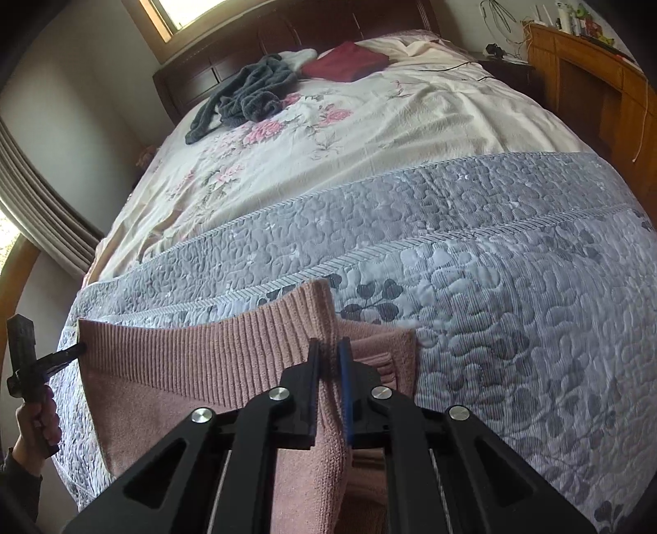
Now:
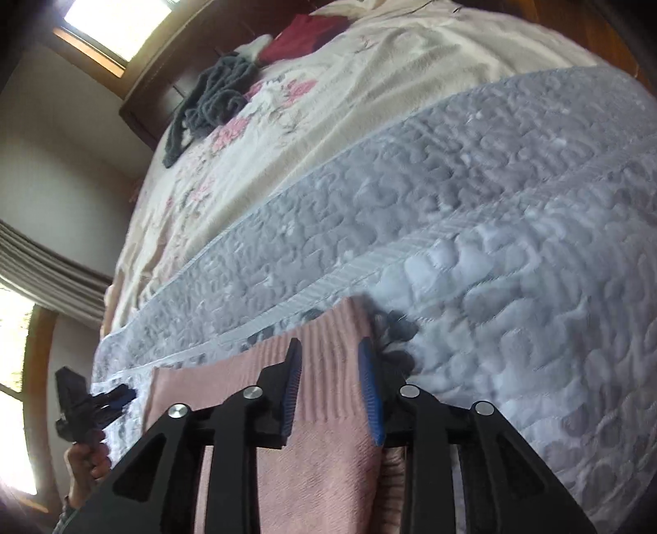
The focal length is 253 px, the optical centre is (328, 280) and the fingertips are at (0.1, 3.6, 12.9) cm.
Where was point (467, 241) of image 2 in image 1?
[439, 246]
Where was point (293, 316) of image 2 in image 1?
[314, 278]
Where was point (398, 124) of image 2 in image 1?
[410, 170]
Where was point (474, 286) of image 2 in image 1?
[439, 268]
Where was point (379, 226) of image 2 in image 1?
[387, 231]
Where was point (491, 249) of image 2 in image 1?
[451, 251]
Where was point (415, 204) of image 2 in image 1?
[412, 223]
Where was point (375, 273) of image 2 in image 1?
[381, 256]
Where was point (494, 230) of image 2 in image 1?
[455, 243]
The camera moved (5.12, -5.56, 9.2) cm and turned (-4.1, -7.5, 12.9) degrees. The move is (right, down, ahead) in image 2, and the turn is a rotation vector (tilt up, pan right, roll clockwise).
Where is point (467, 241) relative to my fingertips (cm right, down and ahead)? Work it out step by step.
Match in image 1: (439, 246)
Lens distortion: large, but it mostly cancels out here
Without the rotation = (439, 246) rotated by (4.1, 7.5, -12.9) degrees = (469, 194)
Parallax in y = 194 − 241 = -47 px
Pixels from centre = 194 − 280 = -86 px
Depth = (focal length × move down − pixels from centre × move ahead) / parallax = (253 × (-5.56) − (-86) × 9.2) / (-47) = (-1406.68 − (-791.2)) / (-47) = -615.48 / (-47) = 13.1 cm
Right of the camera ≈ 8.1 cm
Down from the camera ≈ -2.3 cm
Offset = (right, down, depth) − fingertips = (8.1, -2.3, 13.1) − (0.1, 3.6, 12.9) = (8.0, -5.9, 0.2) cm
Between the fingers? no
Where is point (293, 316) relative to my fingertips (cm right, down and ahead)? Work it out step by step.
Match in image 1: (314, 278)
Lens distortion: small
Without the rotation = (314, 278) rotated by (4.1, 7.5, -12.9) degrees = (345, 259)
Parallax in y = 259 − 316 = -57 px
Pixels from centre = 259 − 280 = -21 px
Depth = (focal length × move down − pixels from centre × move ahead) / parallax = (253 × (-5.56) − (-21) × 9.2) / (-57) = (-1406.68 − (-193.2)) / (-57) = -1213.48 / (-57) = 21.3 cm
Right of the camera = (x − centre x) × depth / focal length = (293 − 328) × 21.3 / 253 = -2.9 cm
Down from the camera = (y − centre y) × depth / focal length = (316 − 280) × 21.3 / 253 = 3.0 cm
Offset = (right, down, depth) − fingertips = (-2.9, 3.0, 21.3) − (0.1, 3.6, 12.9) = (-3.0, -0.6, 8.4) cm
Between the fingers? no
